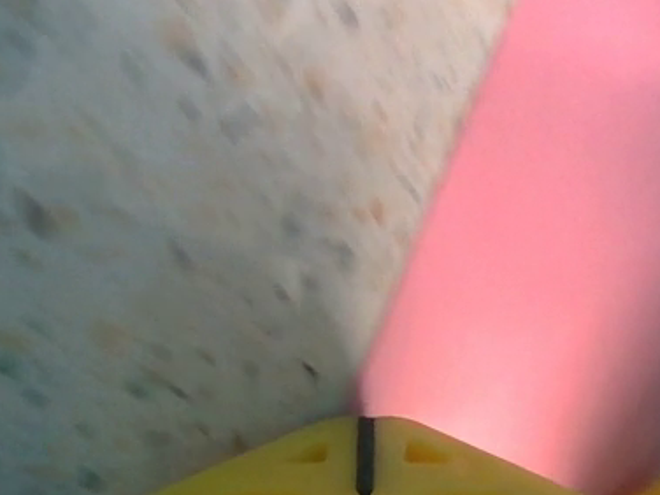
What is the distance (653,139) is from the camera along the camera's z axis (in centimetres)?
11.5

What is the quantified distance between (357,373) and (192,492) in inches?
1.12

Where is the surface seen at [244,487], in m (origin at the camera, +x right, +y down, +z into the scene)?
(-0.009, 0.025, 0.073)

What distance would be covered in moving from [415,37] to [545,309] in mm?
53

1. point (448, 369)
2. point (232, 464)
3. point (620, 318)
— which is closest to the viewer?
point (232, 464)

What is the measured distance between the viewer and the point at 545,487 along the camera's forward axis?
71mm

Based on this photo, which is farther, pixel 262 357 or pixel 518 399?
pixel 518 399

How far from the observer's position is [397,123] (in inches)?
3.31

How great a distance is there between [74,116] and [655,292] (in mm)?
110

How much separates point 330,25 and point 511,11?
29 mm

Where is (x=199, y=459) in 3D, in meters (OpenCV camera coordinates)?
(-0.015, 0.025, 0.083)

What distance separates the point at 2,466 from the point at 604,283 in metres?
0.095

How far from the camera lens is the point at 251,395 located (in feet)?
0.278

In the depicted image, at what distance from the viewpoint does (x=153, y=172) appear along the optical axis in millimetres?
69

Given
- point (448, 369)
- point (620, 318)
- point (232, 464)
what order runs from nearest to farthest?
point (232, 464) < point (448, 369) < point (620, 318)

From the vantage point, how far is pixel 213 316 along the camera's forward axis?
0.078 metres

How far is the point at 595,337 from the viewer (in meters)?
0.122

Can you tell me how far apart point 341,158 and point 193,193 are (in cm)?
1.9

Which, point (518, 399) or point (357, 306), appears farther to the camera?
point (518, 399)

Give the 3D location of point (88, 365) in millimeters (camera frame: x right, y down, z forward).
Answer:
(-25, 12, 72)

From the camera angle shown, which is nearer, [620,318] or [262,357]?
[262,357]

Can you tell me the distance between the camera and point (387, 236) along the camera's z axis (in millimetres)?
89

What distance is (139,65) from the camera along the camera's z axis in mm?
65
